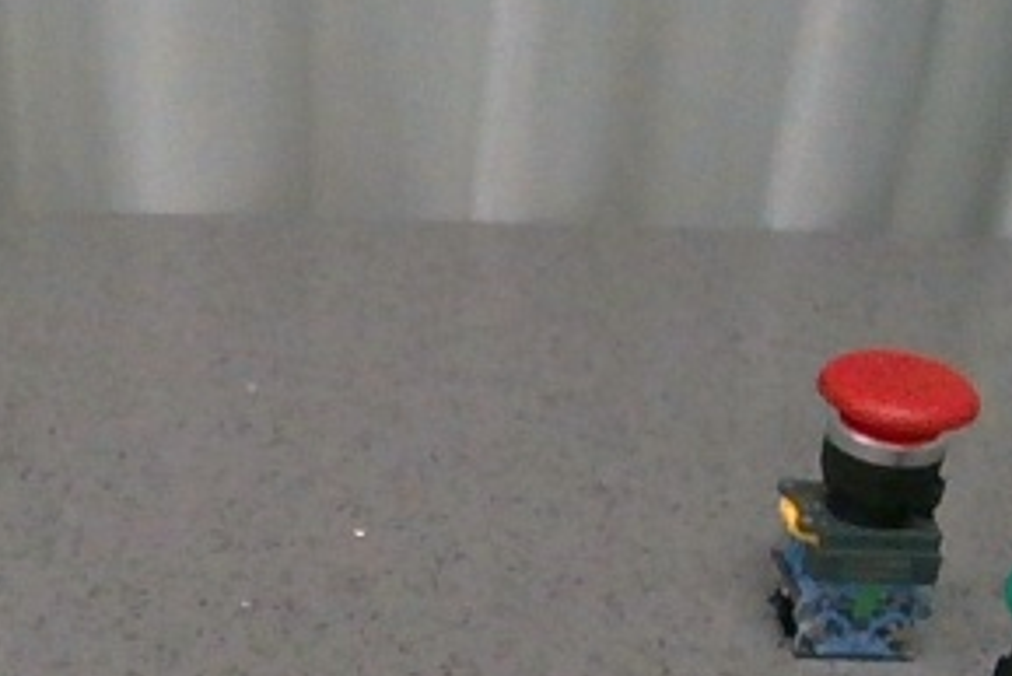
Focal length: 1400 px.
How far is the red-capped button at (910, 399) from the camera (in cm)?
33.6
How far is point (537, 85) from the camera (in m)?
0.646
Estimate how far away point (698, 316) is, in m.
0.578
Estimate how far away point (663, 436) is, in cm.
48.3
